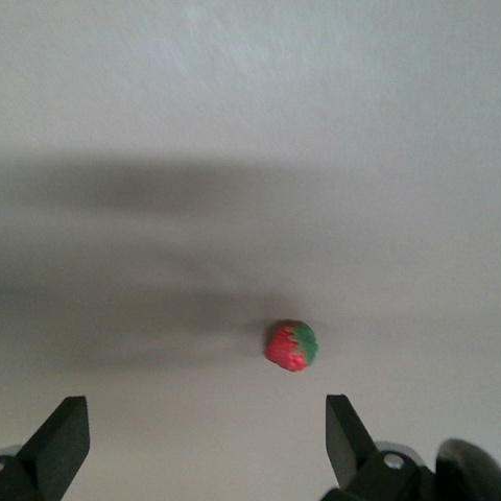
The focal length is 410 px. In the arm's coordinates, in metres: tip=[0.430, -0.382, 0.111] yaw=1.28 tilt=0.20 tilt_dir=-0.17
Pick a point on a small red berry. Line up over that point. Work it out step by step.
Small red berry: pixel (290, 347)
Where the gripper would land: (211, 286)
Error right in the image ≈ 0.053 m
Error up in the image ≈ -0.036 m
Image right, in the arm's axes = (cos(yaw), sin(yaw)) = (cos(1.28), sin(1.28)) = (0.287, 0.958)
Image up, in the arm's axes = (-sin(yaw), cos(yaw)) = (-0.958, 0.287)
Move = error right · image right + error up · image up = 0.053 · (0.287, 0.958) + (-0.036) · (-0.958, 0.287) = (0.050, 0.040) m
Goal = tip + move = (0.430, -0.382) + (0.050, 0.040) = (0.480, -0.342) m
Length of the move = √(0.050² + 0.040²) = 0.064 m
Lined up already (within 0.02 m)? 0.064 ≥ 0.02, so no
